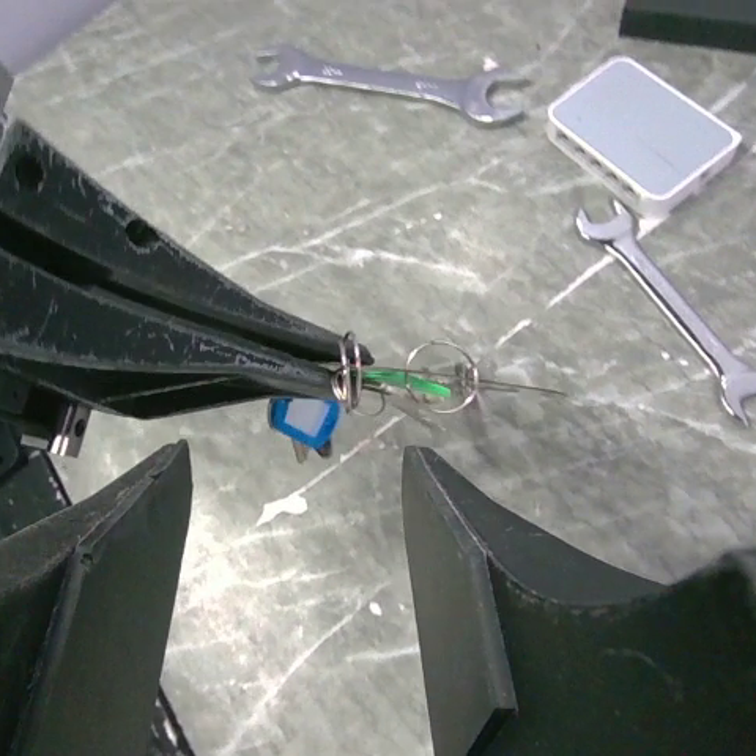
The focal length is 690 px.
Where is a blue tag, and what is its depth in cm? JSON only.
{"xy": [304, 418], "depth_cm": 23.0}
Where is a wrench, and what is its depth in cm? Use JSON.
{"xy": [745, 385], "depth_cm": 38.4}
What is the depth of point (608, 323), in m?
0.420
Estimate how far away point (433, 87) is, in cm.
51.2
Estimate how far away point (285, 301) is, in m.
0.483
